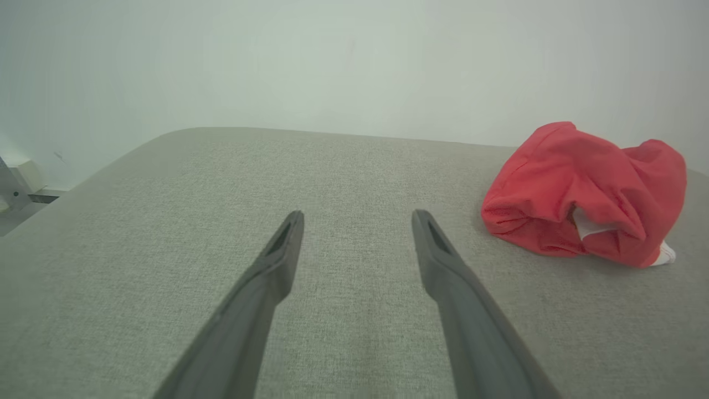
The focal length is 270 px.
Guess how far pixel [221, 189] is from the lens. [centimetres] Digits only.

28.8

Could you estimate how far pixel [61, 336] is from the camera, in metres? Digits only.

0.164

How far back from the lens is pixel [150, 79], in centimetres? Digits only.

57.2

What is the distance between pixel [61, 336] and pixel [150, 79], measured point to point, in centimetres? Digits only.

61.4

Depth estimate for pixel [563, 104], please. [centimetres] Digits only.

58.7

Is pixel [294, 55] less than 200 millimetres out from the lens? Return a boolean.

False

